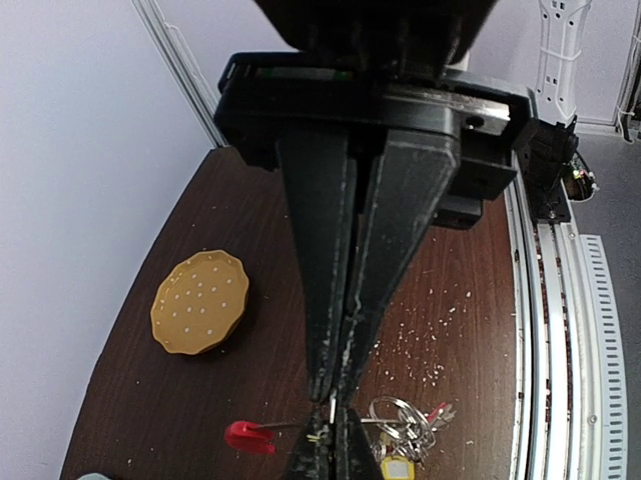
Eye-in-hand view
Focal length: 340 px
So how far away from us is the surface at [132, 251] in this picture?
Looks like 63.1 cm.

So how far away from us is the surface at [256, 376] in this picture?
Looks like 44.1 cm.

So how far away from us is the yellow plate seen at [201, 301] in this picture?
Looks like 53.2 cm.

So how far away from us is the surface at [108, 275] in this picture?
Looks like 57.0 cm.

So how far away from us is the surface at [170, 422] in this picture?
Looks like 42.4 cm.

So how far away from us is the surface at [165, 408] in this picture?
Looks like 44.0 cm.

